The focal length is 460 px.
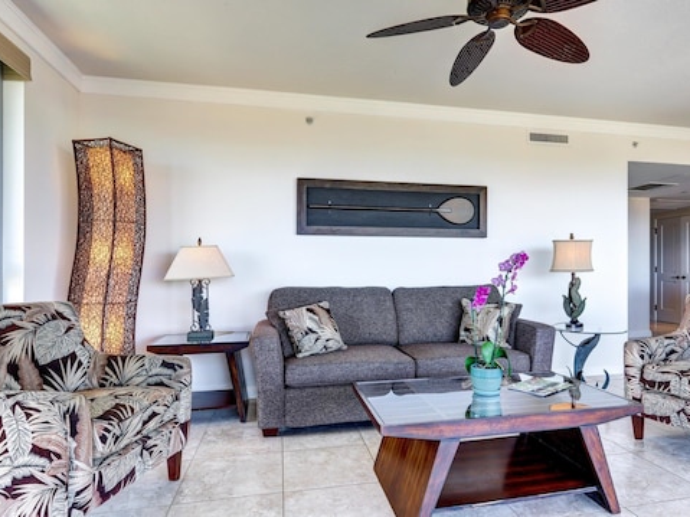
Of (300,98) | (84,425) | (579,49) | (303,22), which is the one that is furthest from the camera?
(300,98)

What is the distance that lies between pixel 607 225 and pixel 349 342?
2.75m

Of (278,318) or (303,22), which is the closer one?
(303,22)

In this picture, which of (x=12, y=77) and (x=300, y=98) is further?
(x=300, y=98)

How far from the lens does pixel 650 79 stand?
3177 millimetres

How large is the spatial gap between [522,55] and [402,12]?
3.05 feet

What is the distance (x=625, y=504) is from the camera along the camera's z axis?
1.89 m

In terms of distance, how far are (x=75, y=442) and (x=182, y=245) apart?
2.19 metres

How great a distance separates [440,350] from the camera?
3.07 metres

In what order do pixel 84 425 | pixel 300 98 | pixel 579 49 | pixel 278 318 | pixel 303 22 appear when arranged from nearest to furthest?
1. pixel 84 425
2. pixel 579 49
3. pixel 303 22
4. pixel 278 318
5. pixel 300 98

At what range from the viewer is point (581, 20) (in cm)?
246

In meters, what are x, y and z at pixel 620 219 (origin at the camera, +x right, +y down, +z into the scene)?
(2.63, -0.37, 4.20)

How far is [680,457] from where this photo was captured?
7.69ft

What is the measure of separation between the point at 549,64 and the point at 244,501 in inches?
123

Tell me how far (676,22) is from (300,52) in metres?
2.21

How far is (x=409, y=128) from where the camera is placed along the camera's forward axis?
12.8 feet

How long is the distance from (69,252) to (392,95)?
2.65m

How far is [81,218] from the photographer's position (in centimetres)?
316

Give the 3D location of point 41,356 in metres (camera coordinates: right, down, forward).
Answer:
(-1.29, 0.42, 2.10)

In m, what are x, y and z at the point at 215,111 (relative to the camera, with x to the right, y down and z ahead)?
(-1.00, -1.15, 3.70)

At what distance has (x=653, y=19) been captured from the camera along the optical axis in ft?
7.89

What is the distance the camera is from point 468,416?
1.76 m

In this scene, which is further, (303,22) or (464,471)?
(303,22)
